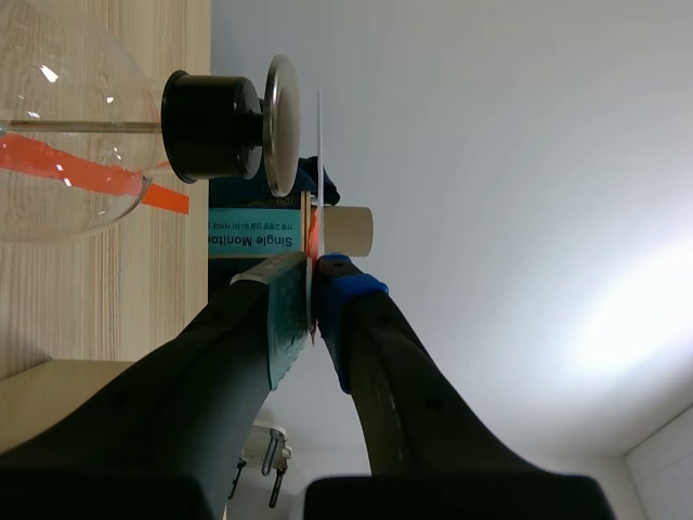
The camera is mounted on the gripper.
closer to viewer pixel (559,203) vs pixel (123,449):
pixel (123,449)
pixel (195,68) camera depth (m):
0.47
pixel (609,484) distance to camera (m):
2.30
